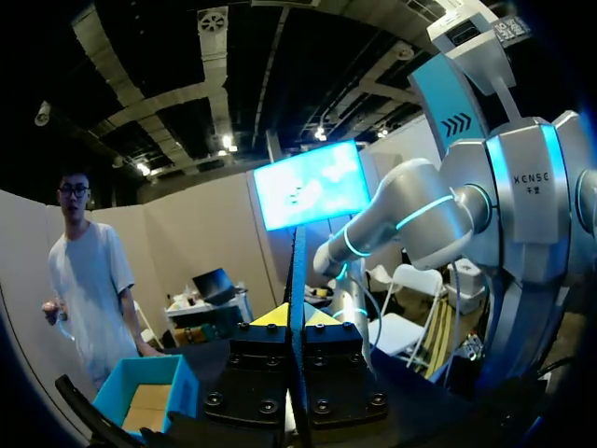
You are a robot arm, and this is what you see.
Which one is less deep in the scene, the surface at (263,140) or the surface at (258,105)? the surface at (258,105)
Measure how far the surface at (202,269) and the surface at (263,140) are from each other. 15.2 feet
i need the depth for the surface at (392,174) 1.0 feet
Give the depth of the surface at (196,201) relative to the camera. 6.7 feet
When you look at this picture and think about how far things are from the camera, which would you say is nearer, the surface at (191,284) or the surface at (171,160)? the surface at (191,284)
